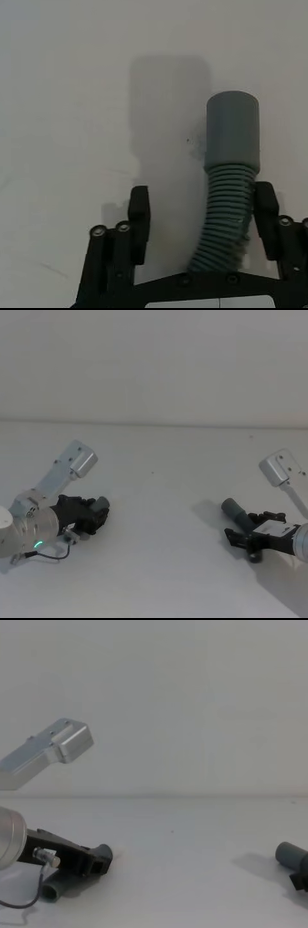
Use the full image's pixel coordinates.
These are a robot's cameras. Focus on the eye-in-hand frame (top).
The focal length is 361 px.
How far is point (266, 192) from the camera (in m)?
0.16
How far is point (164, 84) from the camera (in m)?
0.20
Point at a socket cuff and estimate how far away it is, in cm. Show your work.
Position in the image: (232, 133)
Edge pixels: (232, 163), (235, 90)
Size in pixels = sqrt((235 - 232)**2 + (163 - 90)**2) = 73 px
Real size ~ 3.6 cm
Distance from the camera = focal length * real size / size in pixels = 361 * 3.6 / 73 = 17.8 cm
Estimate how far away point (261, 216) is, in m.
0.15
